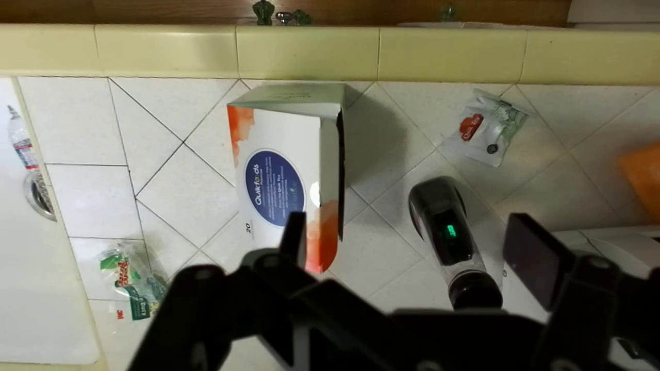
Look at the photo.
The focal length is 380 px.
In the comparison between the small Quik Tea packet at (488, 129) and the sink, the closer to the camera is the small Quik Tea packet.
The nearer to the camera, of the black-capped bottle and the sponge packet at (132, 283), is the black-capped bottle.
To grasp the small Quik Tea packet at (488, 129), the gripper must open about 2.6 inches.
